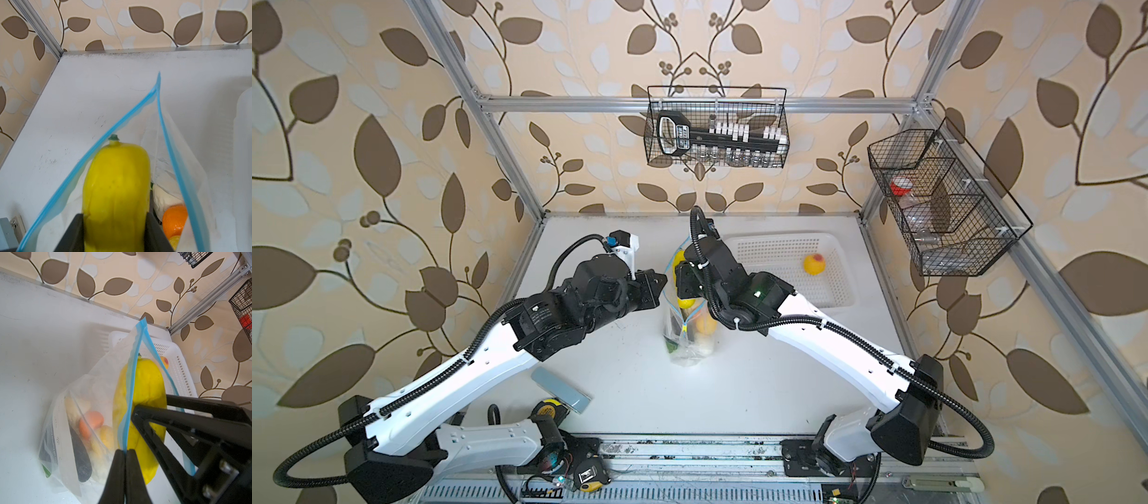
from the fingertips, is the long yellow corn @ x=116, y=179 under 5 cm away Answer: yes
